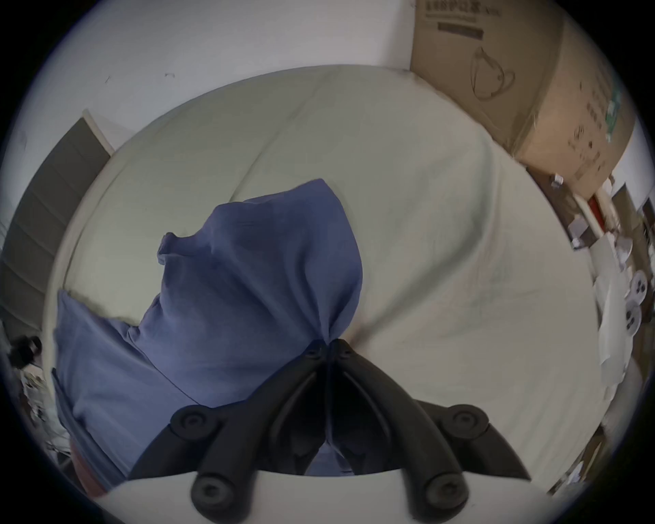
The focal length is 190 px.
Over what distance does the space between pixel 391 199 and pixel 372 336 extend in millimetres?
108

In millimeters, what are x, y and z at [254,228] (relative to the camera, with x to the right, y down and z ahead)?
(-55, -26, 138)

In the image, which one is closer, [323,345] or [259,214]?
[323,345]

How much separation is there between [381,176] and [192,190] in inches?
7.96

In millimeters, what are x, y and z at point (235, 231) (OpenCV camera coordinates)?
(-68, -23, 132)

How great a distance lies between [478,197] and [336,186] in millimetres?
145

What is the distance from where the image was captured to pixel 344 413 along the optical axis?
0.071 meters

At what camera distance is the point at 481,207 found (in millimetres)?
145

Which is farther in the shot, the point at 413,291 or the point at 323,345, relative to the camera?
the point at 413,291

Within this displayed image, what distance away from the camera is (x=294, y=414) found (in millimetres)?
55

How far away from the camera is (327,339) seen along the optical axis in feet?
0.342

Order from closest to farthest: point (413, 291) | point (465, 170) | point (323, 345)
point (323, 345), point (413, 291), point (465, 170)

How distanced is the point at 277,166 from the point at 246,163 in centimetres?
4.1

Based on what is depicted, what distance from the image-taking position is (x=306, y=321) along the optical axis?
11.2cm

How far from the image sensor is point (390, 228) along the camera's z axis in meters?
0.139

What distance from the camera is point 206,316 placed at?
0.111 metres

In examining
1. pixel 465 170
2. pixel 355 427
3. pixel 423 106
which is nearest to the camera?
pixel 355 427

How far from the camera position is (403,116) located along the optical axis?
0.220 meters

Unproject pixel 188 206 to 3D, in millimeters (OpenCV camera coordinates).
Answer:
(-146, -59, 165)

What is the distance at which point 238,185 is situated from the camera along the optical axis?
0.554 feet

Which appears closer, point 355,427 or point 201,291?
point 355,427

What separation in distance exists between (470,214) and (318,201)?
13.8 cm

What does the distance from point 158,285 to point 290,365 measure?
14.4 centimetres
